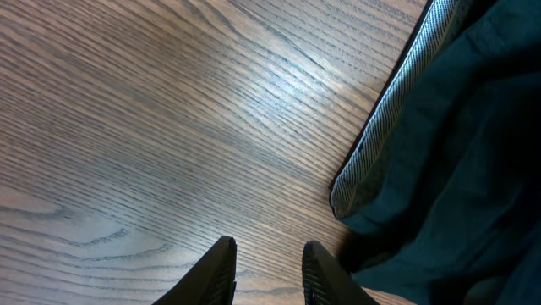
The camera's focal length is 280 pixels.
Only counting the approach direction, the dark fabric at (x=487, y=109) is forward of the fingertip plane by 12.0 centimetres.
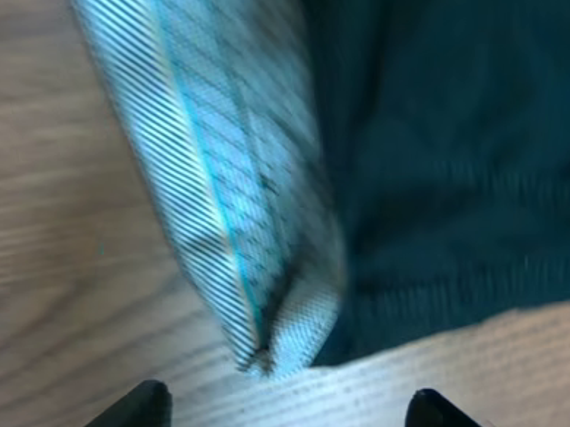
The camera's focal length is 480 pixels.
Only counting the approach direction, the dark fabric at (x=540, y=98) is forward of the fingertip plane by 10.6 centimetres.
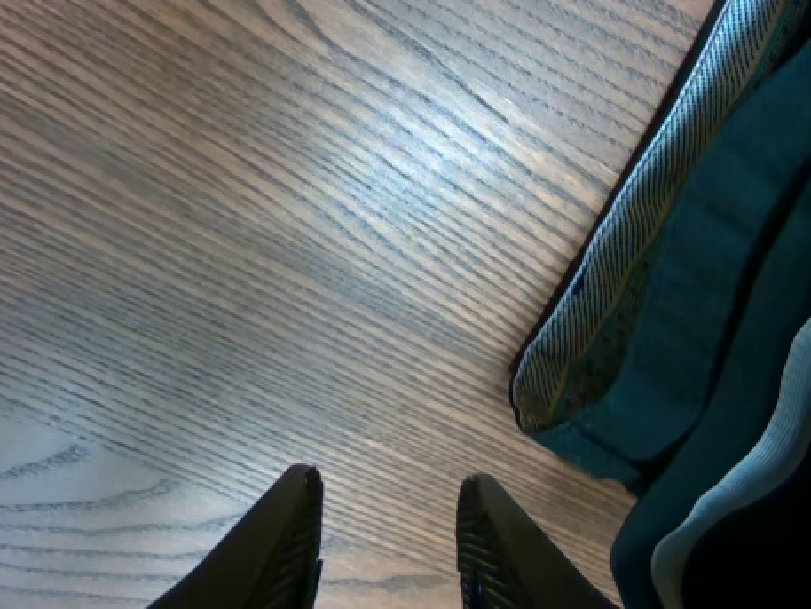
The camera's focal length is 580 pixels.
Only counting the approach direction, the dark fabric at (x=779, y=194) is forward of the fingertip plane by 13.6 centimetres.
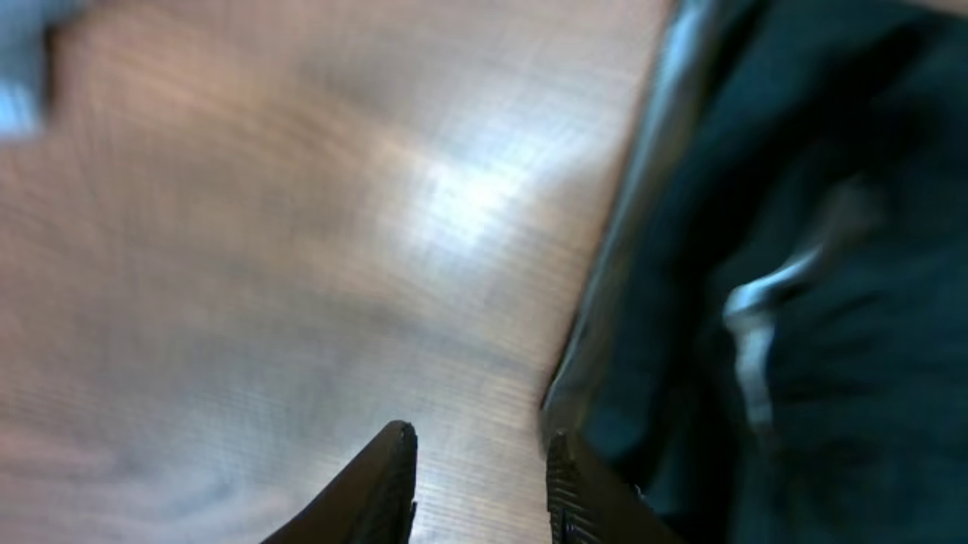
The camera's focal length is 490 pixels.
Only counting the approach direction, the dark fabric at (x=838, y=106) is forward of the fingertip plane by 17.9 centimetres.
